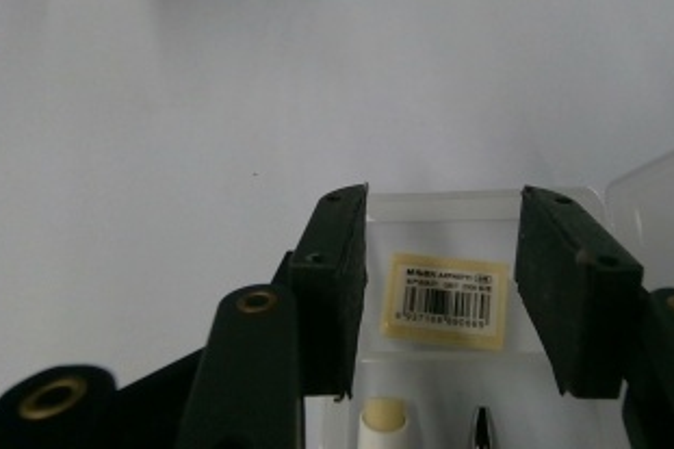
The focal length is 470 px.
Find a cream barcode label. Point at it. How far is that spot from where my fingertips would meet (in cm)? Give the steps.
Where the fingertips would meet: pixel (433, 216), depth: about 11.2 cm
Cream barcode label: pixel (445, 291), depth: about 12.9 cm
Forward = object depth - fingertip depth = 12.9 - 11.2 = 1.7 cm
Right of the fingertips: about 0.5 cm
Down from the fingertips: about 2.2 cm
Total distance = sqrt(forward^2 + right^2 + down^2) = sqrt(1.7^2 + 0.5^2 + 2.2^2) = 2.8 cm
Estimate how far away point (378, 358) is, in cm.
13.5
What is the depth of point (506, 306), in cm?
13.0
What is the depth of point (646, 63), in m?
0.159
